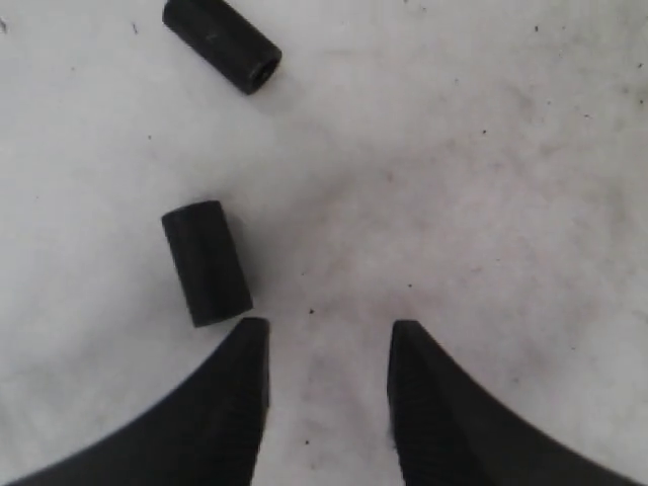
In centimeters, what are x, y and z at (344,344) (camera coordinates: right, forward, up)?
(0.6, 15.2, -3.7)

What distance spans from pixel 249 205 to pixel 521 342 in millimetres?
95

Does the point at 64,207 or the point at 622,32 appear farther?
the point at 622,32

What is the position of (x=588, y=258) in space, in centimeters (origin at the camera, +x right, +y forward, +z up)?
(8.4, 16.1, -1.2)

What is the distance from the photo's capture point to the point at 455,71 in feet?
0.536

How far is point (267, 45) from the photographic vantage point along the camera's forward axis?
14.4 centimetres

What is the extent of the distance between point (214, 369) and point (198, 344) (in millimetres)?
62

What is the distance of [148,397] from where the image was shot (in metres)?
0.145

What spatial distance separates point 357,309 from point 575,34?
11.7 centimetres

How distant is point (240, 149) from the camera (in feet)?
0.506

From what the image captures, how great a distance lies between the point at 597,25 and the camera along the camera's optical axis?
17.0 cm

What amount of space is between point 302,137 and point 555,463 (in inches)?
4.50

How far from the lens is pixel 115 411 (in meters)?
0.144

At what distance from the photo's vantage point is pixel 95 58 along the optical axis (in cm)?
15.3

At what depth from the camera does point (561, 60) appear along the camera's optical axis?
0.548 ft

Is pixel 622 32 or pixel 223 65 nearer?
pixel 223 65

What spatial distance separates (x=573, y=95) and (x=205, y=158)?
0.398ft

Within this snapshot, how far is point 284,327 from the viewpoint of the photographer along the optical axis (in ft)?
0.494

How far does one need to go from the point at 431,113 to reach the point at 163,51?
8.6 centimetres

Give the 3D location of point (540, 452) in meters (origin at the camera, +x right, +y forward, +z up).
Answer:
(0.029, 0.068, -0.031)
